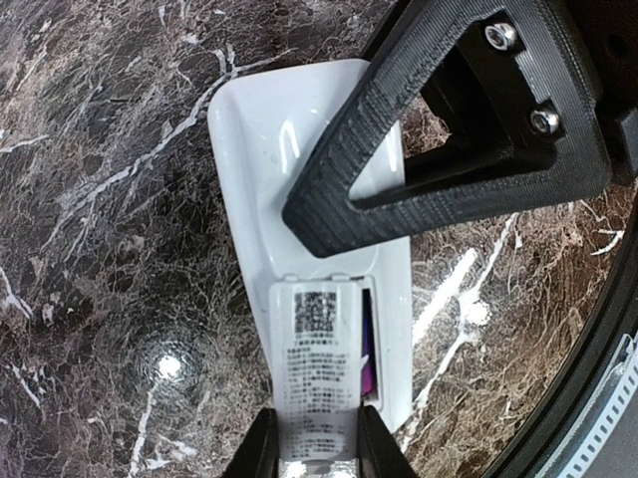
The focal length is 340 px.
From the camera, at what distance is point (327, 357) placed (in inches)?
3.43

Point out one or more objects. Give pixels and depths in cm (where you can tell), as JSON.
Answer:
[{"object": "table", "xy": [100, 250], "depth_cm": 19.7}, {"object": "white remote control", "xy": [259, 149], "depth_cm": 7.8}, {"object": "battery", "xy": [367, 353]}]

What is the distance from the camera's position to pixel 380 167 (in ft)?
0.258

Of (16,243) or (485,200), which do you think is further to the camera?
(16,243)

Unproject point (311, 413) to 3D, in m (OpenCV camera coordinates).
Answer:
(0.000, 0.048, 0.087)

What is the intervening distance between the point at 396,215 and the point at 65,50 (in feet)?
0.991

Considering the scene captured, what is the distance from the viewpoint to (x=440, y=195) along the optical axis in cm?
7.2

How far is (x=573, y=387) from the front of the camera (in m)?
0.206

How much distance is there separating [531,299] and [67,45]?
42.0 cm

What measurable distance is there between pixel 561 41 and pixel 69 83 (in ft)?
0.979

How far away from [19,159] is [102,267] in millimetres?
123

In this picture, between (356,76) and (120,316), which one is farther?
(120,316)

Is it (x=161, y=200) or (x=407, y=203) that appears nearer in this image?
(x=407, y=203)

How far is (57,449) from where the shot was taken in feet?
0.598

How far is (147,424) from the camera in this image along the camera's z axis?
19.0 centimetres

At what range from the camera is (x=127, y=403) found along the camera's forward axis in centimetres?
19.0

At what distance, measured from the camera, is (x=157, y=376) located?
0.633 feet

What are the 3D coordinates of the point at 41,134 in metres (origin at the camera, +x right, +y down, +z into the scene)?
(-0.208, -0.082, 0.199)
